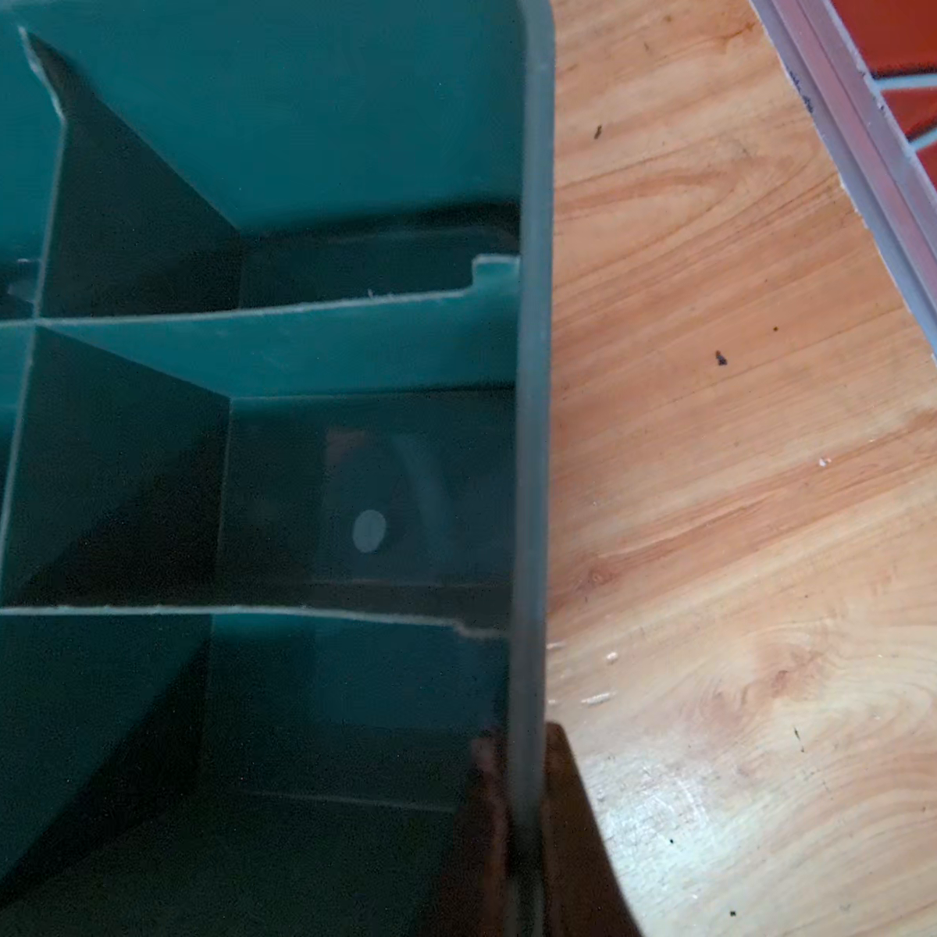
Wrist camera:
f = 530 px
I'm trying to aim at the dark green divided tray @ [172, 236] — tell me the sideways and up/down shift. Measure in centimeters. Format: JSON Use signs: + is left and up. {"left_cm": 10.2, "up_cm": 7.1}
